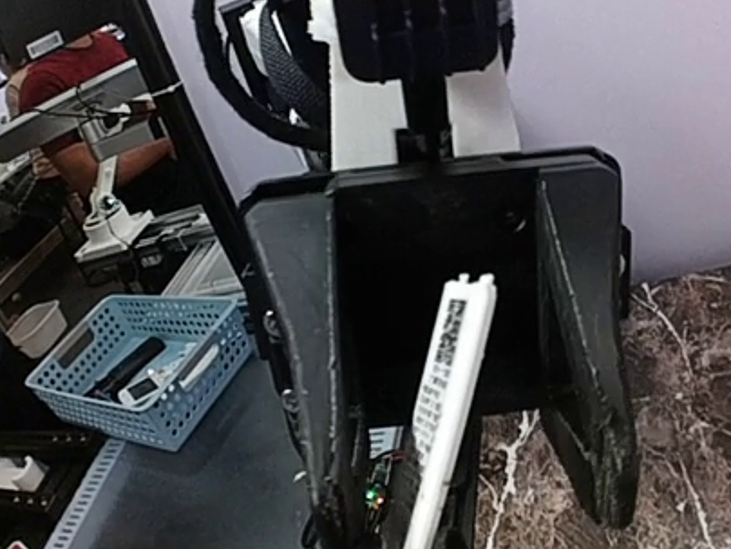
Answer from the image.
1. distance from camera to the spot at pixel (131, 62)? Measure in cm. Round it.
78 centimetres
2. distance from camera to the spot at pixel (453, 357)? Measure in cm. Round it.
9 centimetres
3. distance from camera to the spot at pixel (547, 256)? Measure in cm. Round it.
13 centimetres
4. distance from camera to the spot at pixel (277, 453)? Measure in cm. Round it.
65 centimetres
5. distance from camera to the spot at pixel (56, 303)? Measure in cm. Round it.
297 centimetres
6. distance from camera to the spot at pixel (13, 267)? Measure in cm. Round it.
330 centimetres
